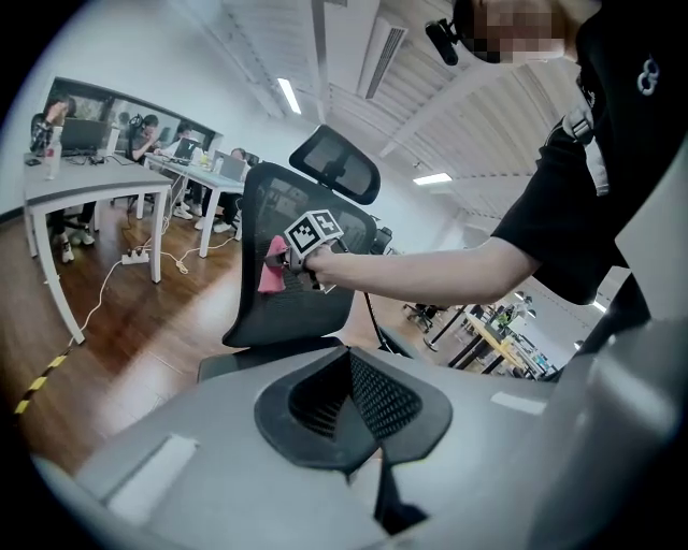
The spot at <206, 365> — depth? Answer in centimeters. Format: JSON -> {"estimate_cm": 20.0}
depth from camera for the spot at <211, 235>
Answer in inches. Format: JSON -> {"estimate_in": 63.6}
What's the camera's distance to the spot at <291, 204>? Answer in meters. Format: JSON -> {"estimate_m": 0.414}
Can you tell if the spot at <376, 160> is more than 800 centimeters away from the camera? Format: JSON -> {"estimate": false}
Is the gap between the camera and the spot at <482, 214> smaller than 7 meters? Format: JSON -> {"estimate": true}
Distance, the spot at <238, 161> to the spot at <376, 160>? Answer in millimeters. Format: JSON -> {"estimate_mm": 3287}
